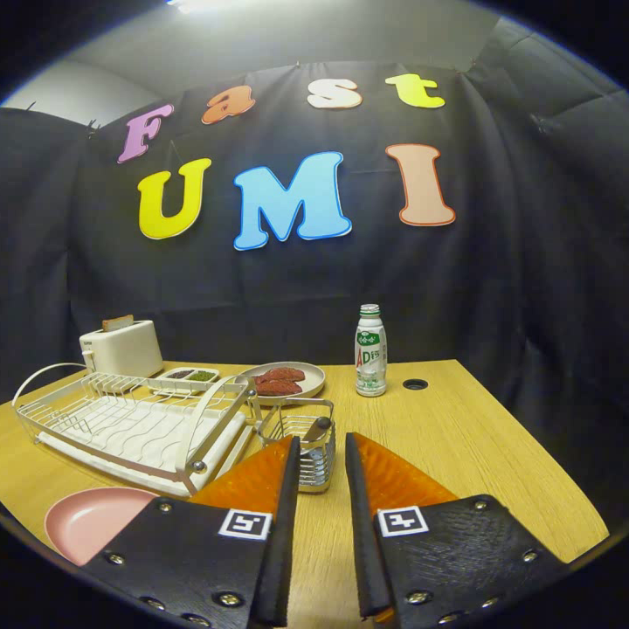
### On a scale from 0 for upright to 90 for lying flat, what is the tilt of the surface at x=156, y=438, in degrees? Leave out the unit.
89

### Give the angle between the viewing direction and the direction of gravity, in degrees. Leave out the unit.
83

